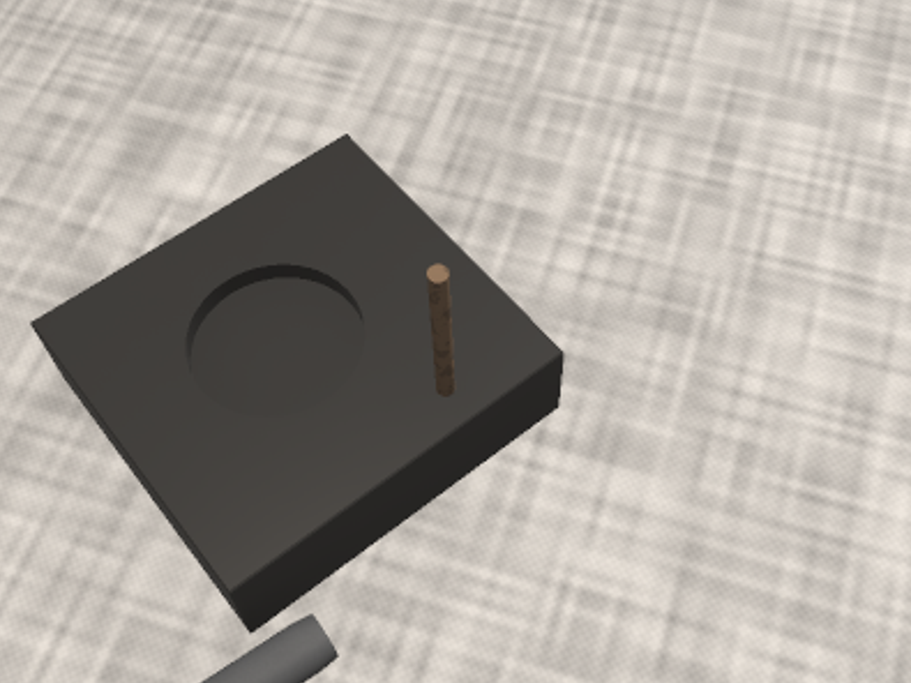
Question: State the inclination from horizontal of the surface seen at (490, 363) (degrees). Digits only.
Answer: 0

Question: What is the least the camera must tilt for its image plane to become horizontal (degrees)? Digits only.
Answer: 32

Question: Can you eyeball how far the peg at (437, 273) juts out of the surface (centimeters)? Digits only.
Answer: 5.2

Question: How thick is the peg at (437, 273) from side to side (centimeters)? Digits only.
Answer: 0.5

